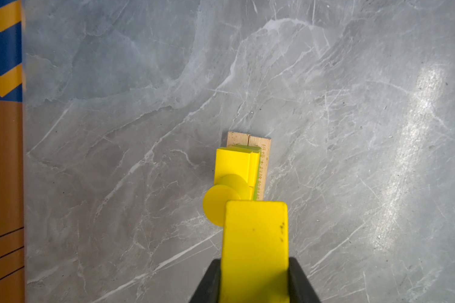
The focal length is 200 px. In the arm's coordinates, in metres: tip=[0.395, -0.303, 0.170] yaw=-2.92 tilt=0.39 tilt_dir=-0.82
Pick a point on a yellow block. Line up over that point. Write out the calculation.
Yellow block: pixel (254, 253)
Where the gripper would land: (252, 271)
Gap right in the image ≈ 0.002 m
Gap up in the image ≈ 0.013 m
Image right, in the arm's axes = (cos(yaw), sin(yaw)) = (cos(-2.92), sin(-2.92)) = (-0.976, -0.220)
Image up, in the arm's axes = (-sin(yaw), cos(yaw)) = (0.220, -0.976)
Move = gap right × image right + gap up × image up = 0.002 × (-0.976, -0.220) + 0.013 × (0.220, -0.976) = (0.001, -0.013) m
Target = tip + move = (0.395, -0.303) + (0.001, -0.013) = (0.396, -0.316) m
Length of the move = √(0.001² + (-0.013)²) = 0.013 m
Already lined up (within 0.02 m)? 0.013 < 0.02, so yes
